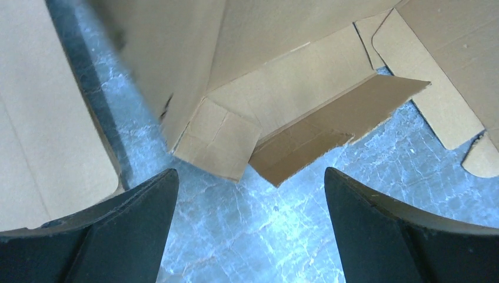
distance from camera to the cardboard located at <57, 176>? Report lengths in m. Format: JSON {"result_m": 0.19}
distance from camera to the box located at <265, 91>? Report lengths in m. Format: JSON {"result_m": 0.25}
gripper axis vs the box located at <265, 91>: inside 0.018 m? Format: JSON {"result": false}
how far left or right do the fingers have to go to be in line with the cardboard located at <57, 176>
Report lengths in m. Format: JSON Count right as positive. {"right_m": -0.14}
